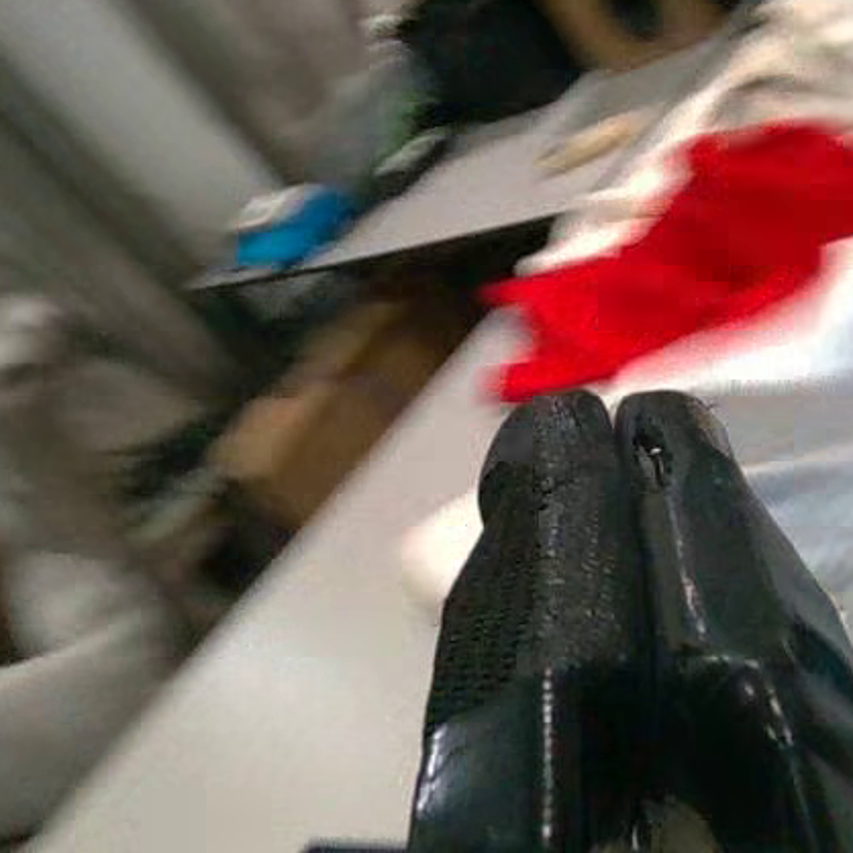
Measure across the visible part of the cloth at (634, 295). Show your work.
Real size ~ 28.9 cm
Edges: (501, 391), (846, 144)
Size in the image = sqrt((846 - 501)**2 + (391 - 144)**2) = 424 px
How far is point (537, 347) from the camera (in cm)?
65.2
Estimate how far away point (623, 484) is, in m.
0.07
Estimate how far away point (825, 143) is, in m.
0.48
